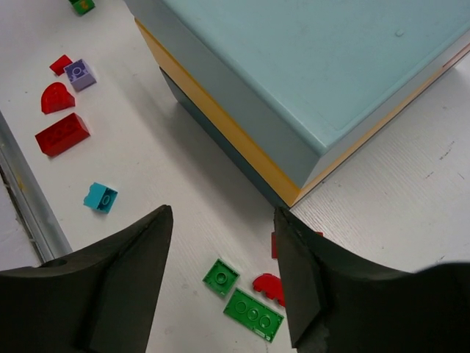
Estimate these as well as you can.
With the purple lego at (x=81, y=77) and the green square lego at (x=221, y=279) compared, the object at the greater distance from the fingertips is the purple lego.
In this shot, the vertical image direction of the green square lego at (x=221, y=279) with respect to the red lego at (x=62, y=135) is down.
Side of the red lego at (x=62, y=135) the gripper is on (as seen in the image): right
